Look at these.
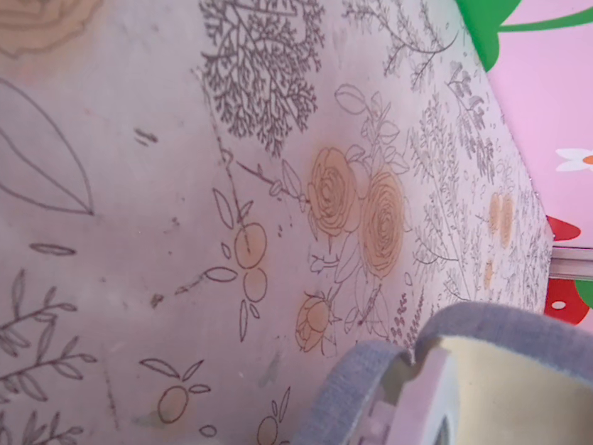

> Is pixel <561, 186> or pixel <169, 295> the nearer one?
pixel <169, 295>
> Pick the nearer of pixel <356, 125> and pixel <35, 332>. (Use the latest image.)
pixel <35, 332>
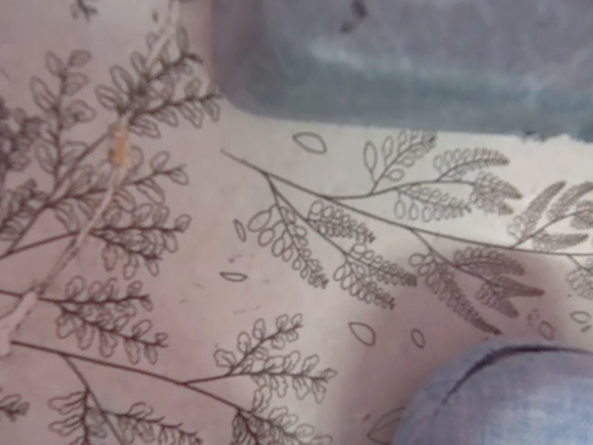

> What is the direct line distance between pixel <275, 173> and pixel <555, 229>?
approximately 66mm
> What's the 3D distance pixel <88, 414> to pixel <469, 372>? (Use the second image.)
approximately 69mm
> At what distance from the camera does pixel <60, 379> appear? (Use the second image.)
approximately 80mm
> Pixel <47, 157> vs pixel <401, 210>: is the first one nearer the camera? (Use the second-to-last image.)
yes
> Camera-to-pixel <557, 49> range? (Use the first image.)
approximately 266mm
